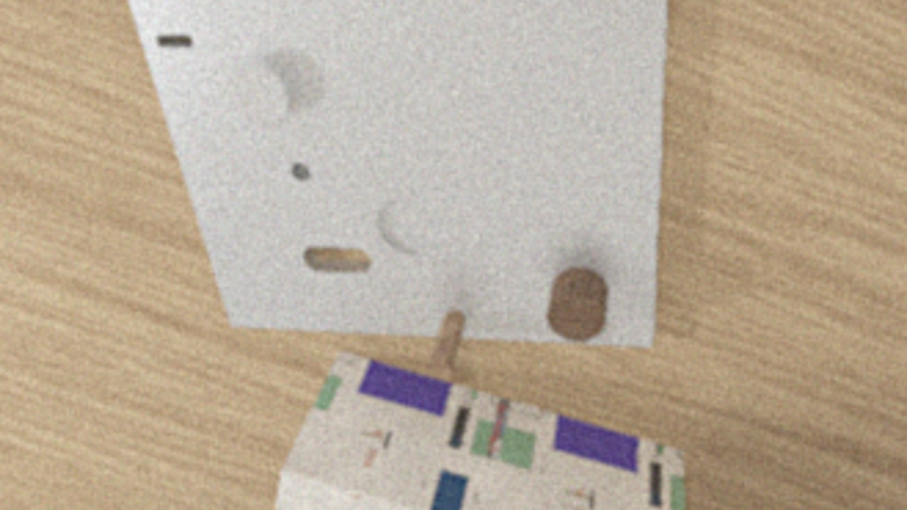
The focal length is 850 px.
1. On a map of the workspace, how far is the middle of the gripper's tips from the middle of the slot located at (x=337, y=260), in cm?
16
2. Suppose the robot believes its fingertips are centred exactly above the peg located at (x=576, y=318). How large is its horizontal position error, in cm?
10
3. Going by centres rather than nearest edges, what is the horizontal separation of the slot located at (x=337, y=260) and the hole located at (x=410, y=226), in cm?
4
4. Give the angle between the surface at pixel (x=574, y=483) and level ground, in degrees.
90
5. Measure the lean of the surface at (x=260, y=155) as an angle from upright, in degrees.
90
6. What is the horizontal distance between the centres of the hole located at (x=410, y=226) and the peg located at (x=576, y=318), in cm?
8
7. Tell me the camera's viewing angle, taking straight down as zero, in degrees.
37
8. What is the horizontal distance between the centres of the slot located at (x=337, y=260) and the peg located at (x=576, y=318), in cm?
11
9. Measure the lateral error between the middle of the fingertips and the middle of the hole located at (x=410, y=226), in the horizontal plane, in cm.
12
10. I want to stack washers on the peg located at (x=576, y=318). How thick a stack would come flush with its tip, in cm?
2
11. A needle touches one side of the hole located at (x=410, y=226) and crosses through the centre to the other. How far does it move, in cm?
3
